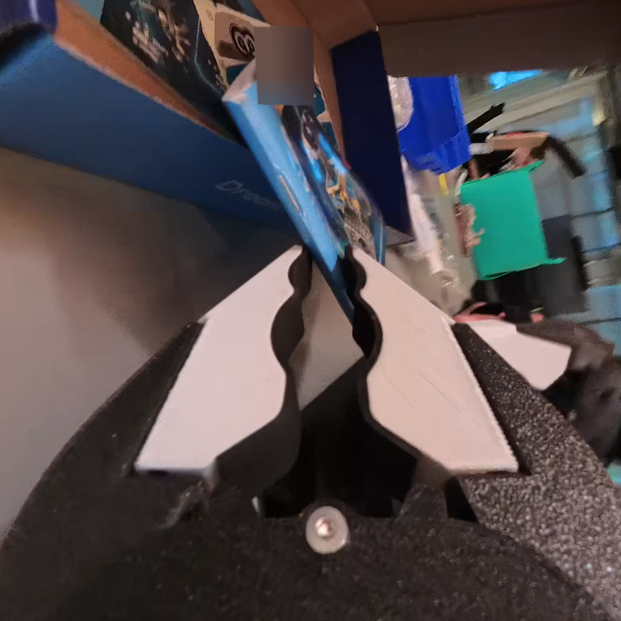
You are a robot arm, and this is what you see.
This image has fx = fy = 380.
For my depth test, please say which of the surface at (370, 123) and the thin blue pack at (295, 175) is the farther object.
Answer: The surface at (370, 123).
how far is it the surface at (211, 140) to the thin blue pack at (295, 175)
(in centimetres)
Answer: 3.4 cm.
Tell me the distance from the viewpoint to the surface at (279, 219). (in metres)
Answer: 0.228 m.
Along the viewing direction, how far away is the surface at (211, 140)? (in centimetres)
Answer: 13.0 cm.
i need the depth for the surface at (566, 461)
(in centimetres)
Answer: 6.4 cm.
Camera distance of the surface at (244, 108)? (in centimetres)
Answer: 10.4 cm.
